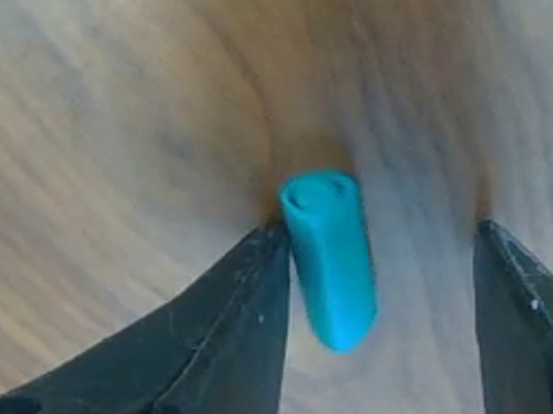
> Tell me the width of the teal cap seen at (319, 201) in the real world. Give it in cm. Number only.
1.2
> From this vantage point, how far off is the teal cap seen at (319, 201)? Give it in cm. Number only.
14.0
